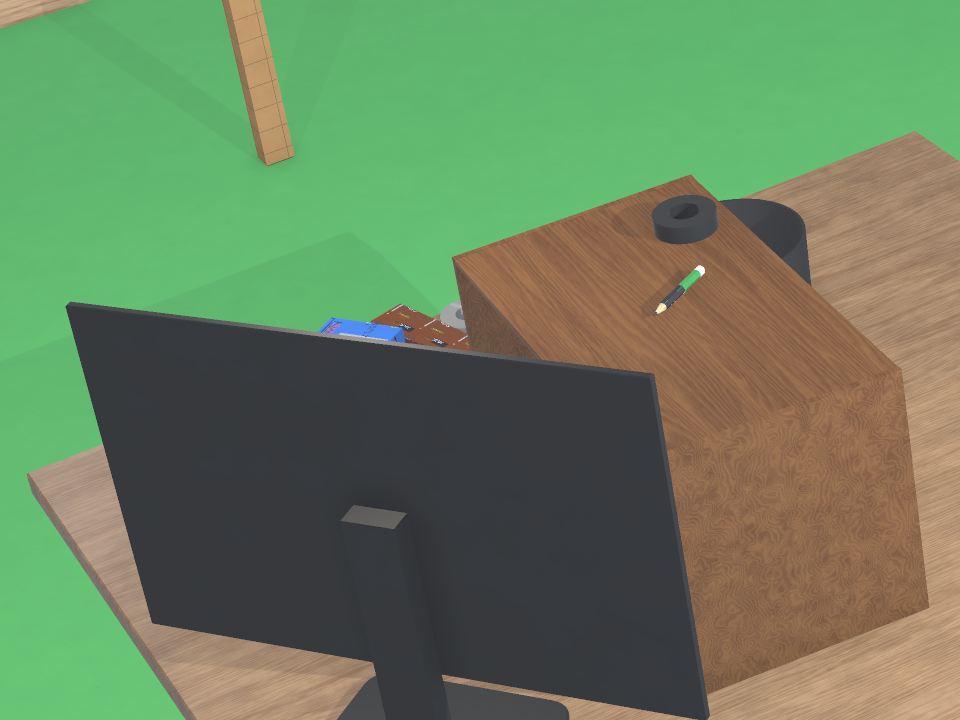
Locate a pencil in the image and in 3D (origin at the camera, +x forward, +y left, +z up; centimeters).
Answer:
(680,289), at (311.1, -19.4, 6.8)

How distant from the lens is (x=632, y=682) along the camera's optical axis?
2.855 metres

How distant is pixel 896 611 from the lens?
3069 millimetres

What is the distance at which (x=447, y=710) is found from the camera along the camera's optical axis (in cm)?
297.7

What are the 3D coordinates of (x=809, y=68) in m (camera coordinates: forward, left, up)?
(5.813, -0.596, 0.527)

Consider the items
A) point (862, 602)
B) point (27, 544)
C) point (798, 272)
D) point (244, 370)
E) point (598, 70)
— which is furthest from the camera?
point (598, 70)

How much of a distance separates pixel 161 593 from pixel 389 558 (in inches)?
12.18

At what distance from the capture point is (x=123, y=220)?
5757 millimetres

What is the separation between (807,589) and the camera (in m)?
3.016

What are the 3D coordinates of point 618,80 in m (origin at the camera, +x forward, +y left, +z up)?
(5.899, -0.254, 0.513)

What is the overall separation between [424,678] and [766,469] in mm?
366

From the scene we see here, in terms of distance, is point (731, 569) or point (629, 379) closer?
point (629, 379)

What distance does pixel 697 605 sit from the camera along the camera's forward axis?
2975mm

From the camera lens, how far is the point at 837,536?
9.845 feet

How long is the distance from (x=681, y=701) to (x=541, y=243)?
0.597 m

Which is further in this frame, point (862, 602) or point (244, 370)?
point (862, 602)

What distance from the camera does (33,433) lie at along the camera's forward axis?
518.7 cm

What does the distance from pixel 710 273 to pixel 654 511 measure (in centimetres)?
47.1
